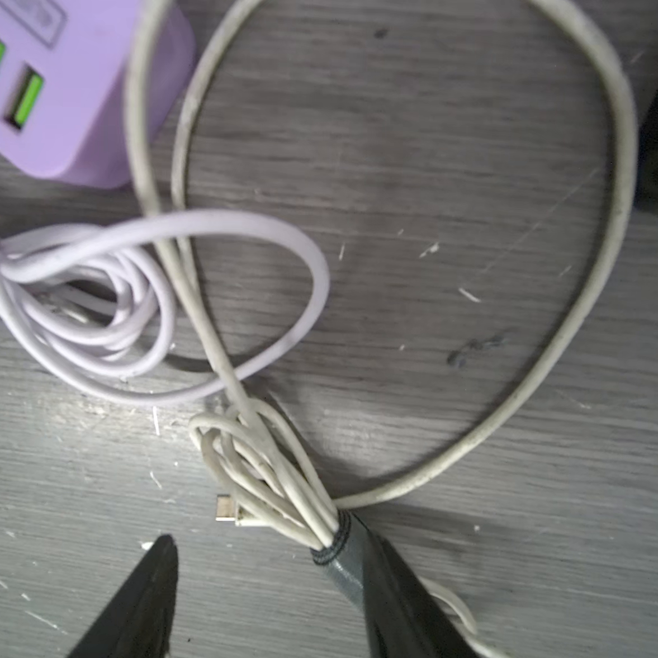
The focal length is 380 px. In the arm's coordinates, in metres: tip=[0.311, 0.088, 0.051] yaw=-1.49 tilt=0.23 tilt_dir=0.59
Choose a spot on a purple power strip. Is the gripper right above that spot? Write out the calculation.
Purple power strip: pixel (66, 40)
Going straight down, the gripper lands at: (286, 496)
Offset right in the image ≈ -0.044 m
Offset up in the image ≈ 0.107 m
Image right, in the arm's axes = (cos(yaw), sin(yaw)) = (cos(-1.49), sin(-1.49)) = (0.081, -0.997)
Image up, in the arm's axes = (-sin(yaw), cos(yaw)) = (0.997, 0.081)
Move = offset right * image right + offset up * image up = -0.044 * (0.081, -0.997) + 0.107 * (0.997, 0.081) = (0.103, 0.053) m
Target = tip + move = (0.311, 0.088) + (0.103, 0.053) = (0.414, 0.141) m
Length of the move = sqrt(0.103^2 + 0.053^2) = 0.116 m
Lined up (within 0.02 m)? 0.116 >= 0.02, so no
